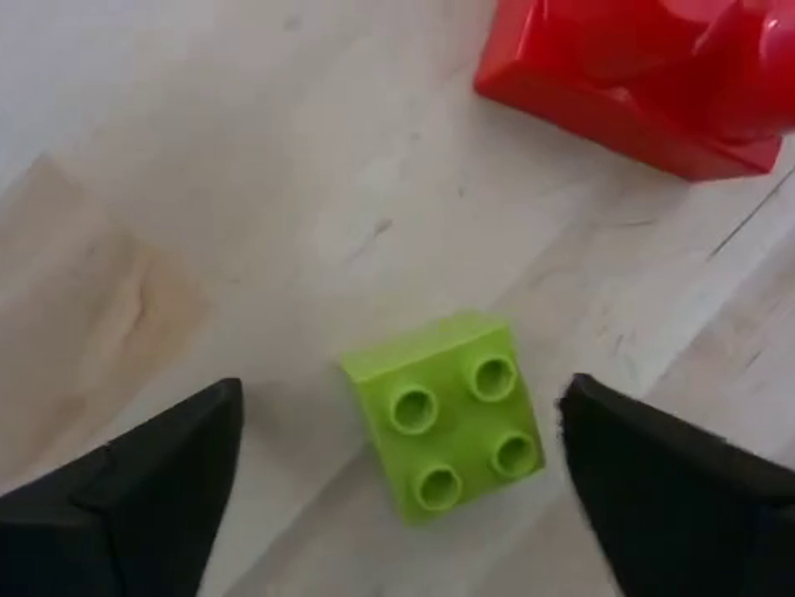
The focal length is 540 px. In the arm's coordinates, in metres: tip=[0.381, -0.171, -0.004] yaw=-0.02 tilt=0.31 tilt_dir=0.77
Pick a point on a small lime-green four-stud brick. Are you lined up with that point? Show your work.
Small lime-green four-stud brick: at (448, 413)
Going straight down, the gripper lands at: (400, 397)
Offset right in the image ≈ 0.006 m
Offset up in the image ≈ -0.001 m
Image right, in the arm's axes = (cos(yaw), sin(yaw)) = (cos(-0.02), sin(-0.02)) = (1.000, -0.020)
Image up, in the arm's axes = (-sin(yaw), cos(yaw)) = (0.020, 1.000)
Move = offset right × image right + offset up × image up = 0.006 × (1.000, -0.020) + (-0.001) × (0.020, 1.000) = (0.006, -0.001) m
Goal = tip + move = (0.381, -0.171) + (0.006, -0.001) = (0.387, -0.172) m
Distance to move = √(0.006² + (-0.001)²) = 0.006 m
Lined up (within 0.02 m)? 0.006 < 0.02, so yes
